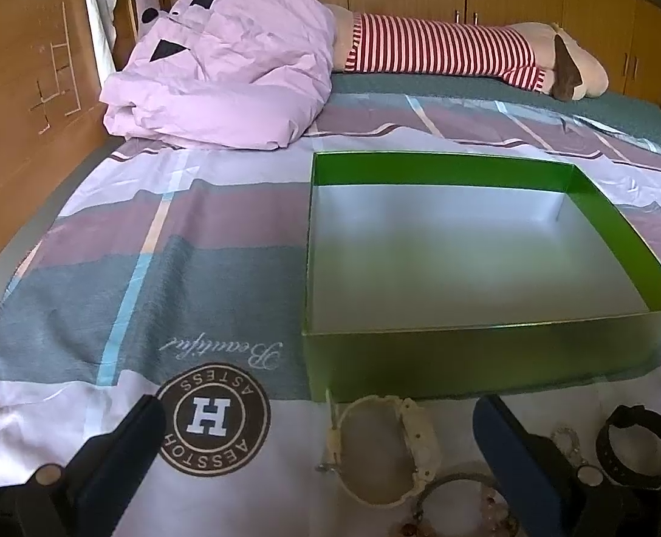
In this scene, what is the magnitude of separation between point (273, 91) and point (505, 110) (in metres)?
0.470

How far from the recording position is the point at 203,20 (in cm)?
52.6

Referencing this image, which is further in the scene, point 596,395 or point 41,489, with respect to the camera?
point 596,395

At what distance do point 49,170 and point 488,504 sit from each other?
628 mm

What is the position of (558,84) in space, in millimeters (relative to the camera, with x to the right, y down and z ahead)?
(624, -511, 793)

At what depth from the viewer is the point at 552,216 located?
356 millimetres

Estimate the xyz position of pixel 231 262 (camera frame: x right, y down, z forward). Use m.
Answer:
(-0.089, -0.006, 0.331)

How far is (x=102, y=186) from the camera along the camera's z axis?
0.471m

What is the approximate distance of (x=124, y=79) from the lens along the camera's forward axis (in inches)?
16.51

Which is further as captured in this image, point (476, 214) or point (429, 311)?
point (476, 214)

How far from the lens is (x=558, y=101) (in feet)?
2.565

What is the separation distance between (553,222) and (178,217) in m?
0.412

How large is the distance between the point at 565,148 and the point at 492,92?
12.25 inches

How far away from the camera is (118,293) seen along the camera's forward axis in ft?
1.002

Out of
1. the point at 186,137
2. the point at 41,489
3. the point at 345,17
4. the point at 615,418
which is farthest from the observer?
the point at 345,17

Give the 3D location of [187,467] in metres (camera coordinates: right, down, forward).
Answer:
(-0.087, 0.120, 0.192)

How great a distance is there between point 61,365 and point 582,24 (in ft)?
5.413

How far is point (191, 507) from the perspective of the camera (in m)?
0.172

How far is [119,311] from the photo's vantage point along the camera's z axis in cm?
28.9

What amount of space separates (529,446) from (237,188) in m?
0.416

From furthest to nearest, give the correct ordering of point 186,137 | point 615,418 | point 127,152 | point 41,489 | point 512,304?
point 127,152, point 186,137, point 512,304, point 615,418, point 41,489

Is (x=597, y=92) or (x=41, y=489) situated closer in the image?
(x=41, y=489)

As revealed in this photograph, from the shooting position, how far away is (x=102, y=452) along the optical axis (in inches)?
2.69
